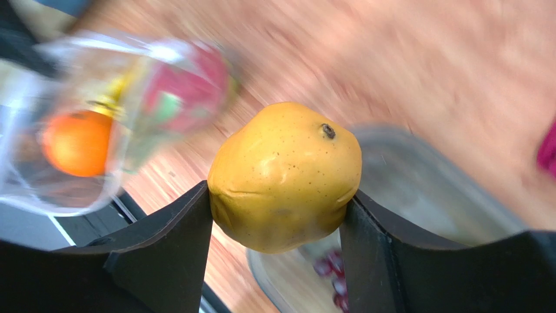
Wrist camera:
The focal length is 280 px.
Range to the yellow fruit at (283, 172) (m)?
0.104 metres
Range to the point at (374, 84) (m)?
0.370 metres
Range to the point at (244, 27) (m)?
0.415 metres
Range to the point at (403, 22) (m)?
0.357 metres
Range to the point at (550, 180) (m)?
0.323 metres
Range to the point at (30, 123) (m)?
0.263 metres
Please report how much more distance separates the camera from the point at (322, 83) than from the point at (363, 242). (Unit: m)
0.291 metres
